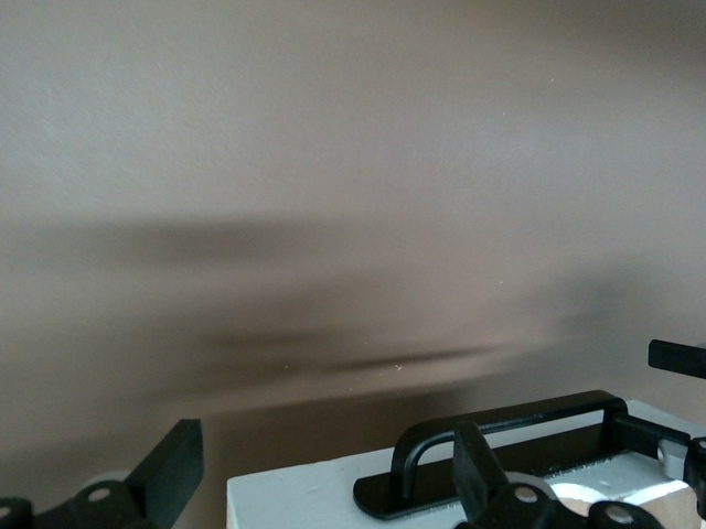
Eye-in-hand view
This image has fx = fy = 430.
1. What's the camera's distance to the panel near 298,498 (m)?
about 0.209 meters
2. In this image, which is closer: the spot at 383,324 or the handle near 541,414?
the handle near 541,414
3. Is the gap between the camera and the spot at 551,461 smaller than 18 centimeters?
no
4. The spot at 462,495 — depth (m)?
about 0.135 meters
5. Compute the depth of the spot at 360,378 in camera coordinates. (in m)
about 0.365 meters
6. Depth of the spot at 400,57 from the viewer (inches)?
about 12.8 inches
